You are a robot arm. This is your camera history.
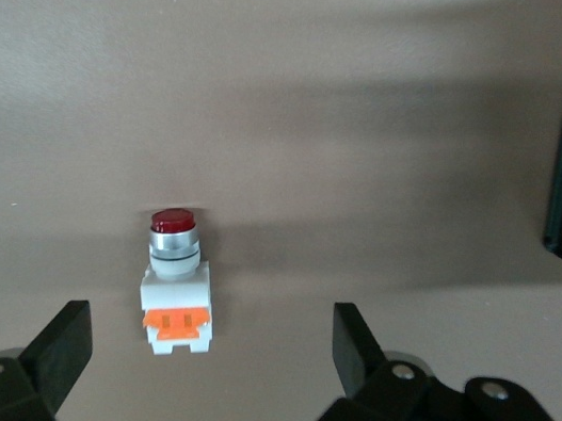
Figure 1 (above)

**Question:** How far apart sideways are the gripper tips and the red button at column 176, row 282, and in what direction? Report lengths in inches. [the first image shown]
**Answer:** 0.9 to the left

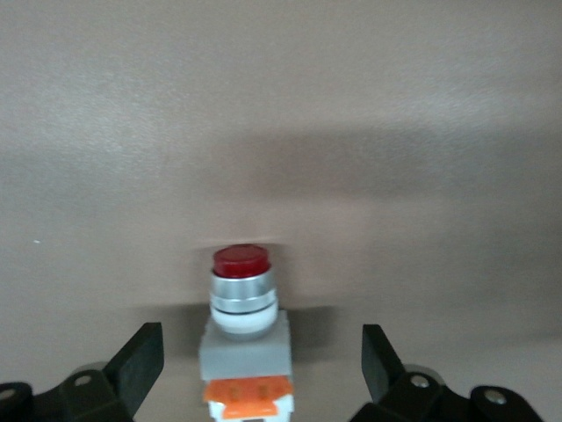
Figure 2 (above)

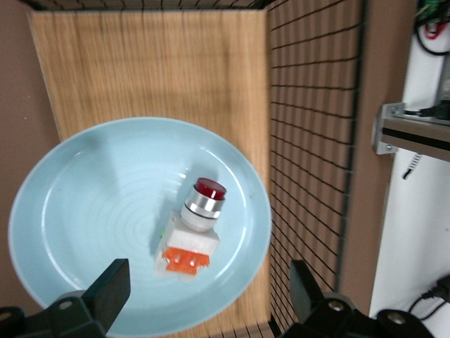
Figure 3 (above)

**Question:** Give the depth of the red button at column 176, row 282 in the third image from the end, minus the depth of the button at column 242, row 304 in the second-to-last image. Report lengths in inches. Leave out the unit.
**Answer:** 3.5

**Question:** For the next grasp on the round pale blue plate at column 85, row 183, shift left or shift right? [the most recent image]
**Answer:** left

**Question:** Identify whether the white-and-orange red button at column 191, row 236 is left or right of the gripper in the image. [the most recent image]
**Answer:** left

